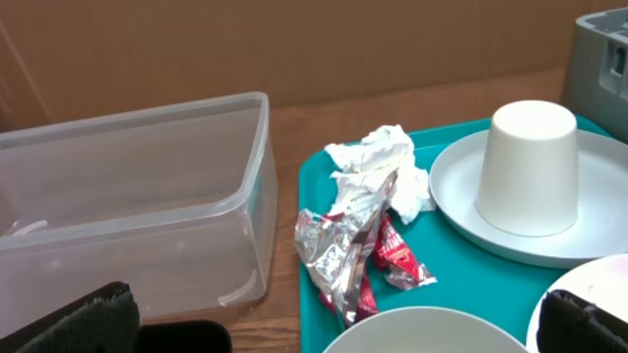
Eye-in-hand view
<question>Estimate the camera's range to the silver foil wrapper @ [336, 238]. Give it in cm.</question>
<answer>29 cm</answer>
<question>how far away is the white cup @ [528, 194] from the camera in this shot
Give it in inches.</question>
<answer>12 in</answer>
